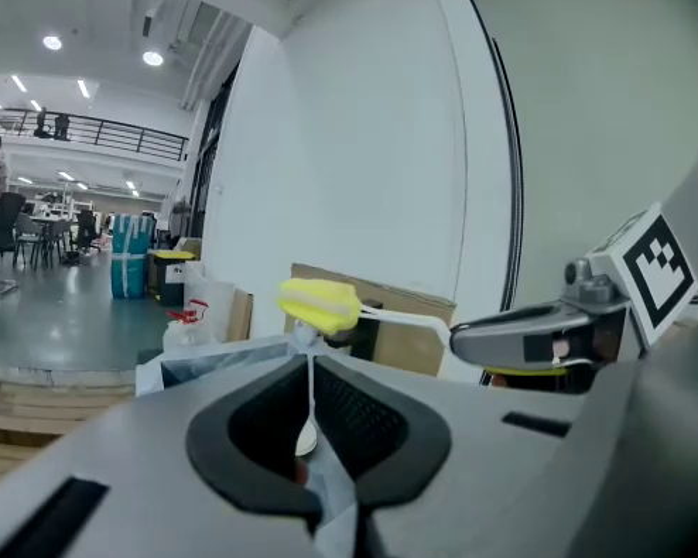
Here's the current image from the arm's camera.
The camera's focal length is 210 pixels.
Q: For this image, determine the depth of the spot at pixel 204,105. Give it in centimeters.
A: Approximately 378 cm
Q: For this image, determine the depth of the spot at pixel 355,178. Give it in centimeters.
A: Approximately 66 cm
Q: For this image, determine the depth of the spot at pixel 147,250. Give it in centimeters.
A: Approximately 172 cm
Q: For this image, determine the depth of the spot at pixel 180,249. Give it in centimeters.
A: Approximately 223 cm
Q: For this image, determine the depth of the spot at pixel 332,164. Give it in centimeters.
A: Approximately 72 cm
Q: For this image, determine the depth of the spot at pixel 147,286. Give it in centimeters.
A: Approximately 183 cm
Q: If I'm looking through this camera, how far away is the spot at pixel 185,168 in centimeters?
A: Approximately 397 cm
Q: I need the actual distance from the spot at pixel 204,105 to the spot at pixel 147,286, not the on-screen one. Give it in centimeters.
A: Approximately 542 cm
